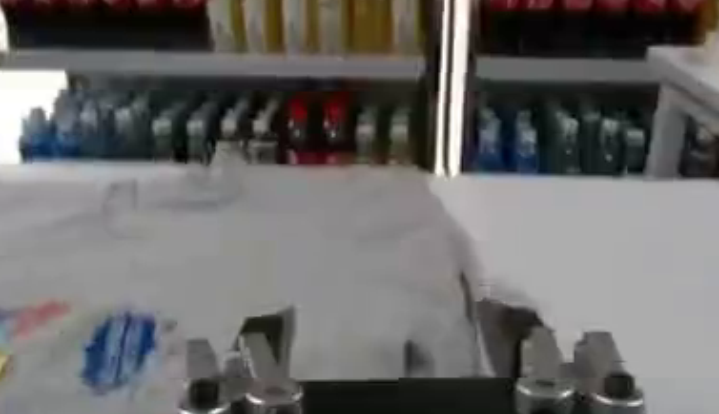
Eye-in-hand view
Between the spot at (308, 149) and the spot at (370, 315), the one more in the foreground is the spot at (370, 315).
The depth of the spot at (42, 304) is 14 inches.
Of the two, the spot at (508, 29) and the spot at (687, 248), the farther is the spot at (508, 29).
